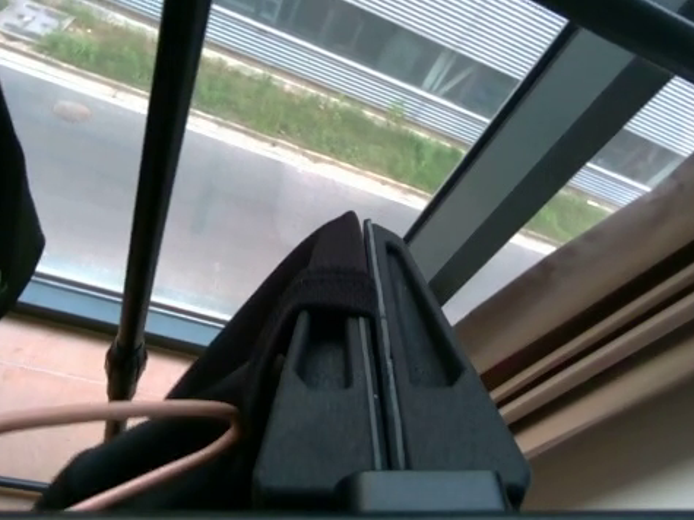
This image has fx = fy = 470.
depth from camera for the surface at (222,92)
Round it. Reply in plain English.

Its depth is about 96 centimetres.

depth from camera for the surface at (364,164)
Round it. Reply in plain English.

Its depth is about 108 centimetres.

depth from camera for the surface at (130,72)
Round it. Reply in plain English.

Its depth is about 92 centimetres.

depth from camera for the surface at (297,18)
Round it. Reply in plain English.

Its depth is about 86 centimetres.

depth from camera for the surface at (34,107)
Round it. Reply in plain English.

Its depth is about 95 centimetres.

